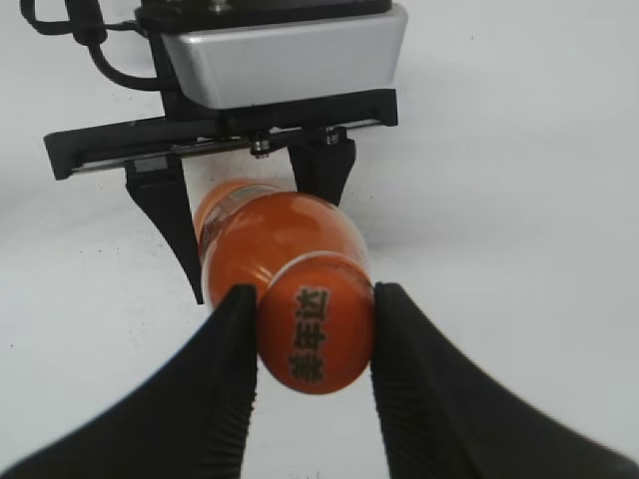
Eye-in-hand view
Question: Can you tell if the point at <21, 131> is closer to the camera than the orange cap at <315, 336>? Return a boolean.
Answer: False

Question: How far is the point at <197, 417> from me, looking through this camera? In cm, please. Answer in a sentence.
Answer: The z-distance from the camera to the point at <197, 417> is 6.9 centimeters.

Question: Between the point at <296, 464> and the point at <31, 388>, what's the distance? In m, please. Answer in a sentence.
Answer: As the crow flies, the point at <296, 464> to the point at <31, 388> is 0.190 meters.

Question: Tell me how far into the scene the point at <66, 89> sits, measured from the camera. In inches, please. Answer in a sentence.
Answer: From the lens, the point at <66, 89> is about 12.3 inches away.

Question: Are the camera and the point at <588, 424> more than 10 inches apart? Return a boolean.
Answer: True

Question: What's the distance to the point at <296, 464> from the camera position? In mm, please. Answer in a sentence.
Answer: From where the picture was taken, the point at <296, 464> is about 368 millimeters away.

